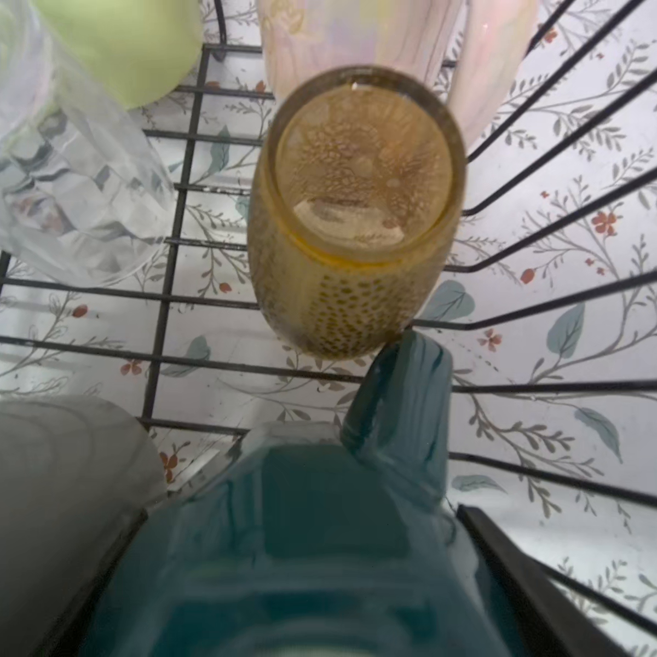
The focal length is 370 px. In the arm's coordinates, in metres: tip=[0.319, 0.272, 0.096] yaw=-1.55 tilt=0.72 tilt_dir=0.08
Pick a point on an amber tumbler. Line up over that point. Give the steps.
Amber tumbler: at (345, 275)
Spot straight below the gripper: (314, 484)
Gap right in the image ~ 0.010 m
Gap up in the image ~ 0.057 m
Image right, in the arm's axes = (cos(yaw), sin(yaw)) = (cos(-1.55), sin(-1.55)) = (0.021, -1.000)
Image up, in the arm's axes = (-sin(yaw), cos(yaw)) = (1.000, 0.021)
Move = gap right * image right + gap up * image up = 0.010 * (0.021, -1.000) + 0.057 * (1.000, 0.021) = (0.057, -0.009) m
Target = tip + move = (0.319, 0.272) + (0.057, -0.009) = (0.376, 0.263) m
Length of the move = sqrt(0.057**2 + (-0.009)**2) = 0.058 m
Lined up already (within 0.02 m)? 0.058 >= 0.02, so no
